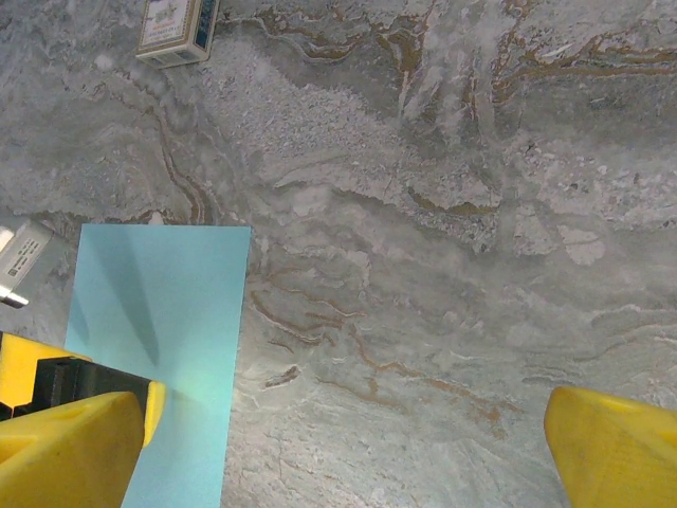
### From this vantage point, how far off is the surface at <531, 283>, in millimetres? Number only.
154

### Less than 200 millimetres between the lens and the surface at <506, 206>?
yes

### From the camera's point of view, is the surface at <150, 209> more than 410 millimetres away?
no

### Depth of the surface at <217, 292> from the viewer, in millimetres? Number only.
246

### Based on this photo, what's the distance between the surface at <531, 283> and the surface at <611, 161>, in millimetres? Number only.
51

